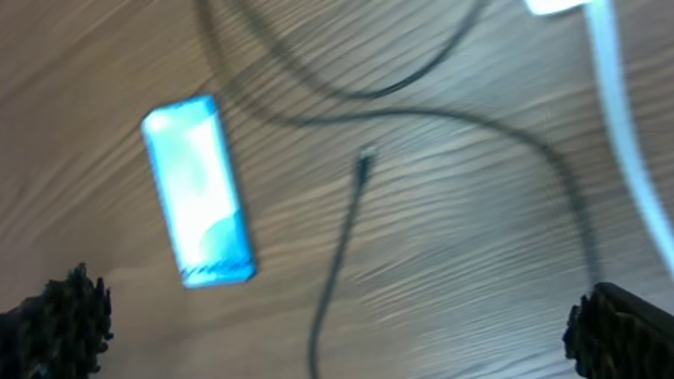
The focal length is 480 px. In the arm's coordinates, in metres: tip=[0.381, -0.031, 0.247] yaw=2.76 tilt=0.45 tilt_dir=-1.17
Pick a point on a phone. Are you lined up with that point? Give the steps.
Phone: pixel (183, 130)
Going straight down, the gripper lands at: (472, 138)
Offset right in the picture ≈ -0.239 m
Offset up in the picture ≈ -0.004 m
Picture right, in the arm's axes = (cos(yaw), sin(yaw)) = (cos(2.76), sin(2.76)) = (-0.928, 0.372)
Picture up, in the arm's axes = (-sin(yaw), cos(yaw)) = (-0.372, -0.928)
Move = offset right × picture right + offset up × picture up = -0.239 × (-0.928, 0.372) + (-0.004) × (-0.372, -0.928) = (0.223, -0.085) m
New position = tip + move = (0.381, -0.031) + (0.223, -0.085) = (0.604, -0.116) m
Distance to move = √(0.223² + (-0.085)²) = 0.239 m
Lined up (within 0.02 m)? 0.239 ≥ 0.02, so no
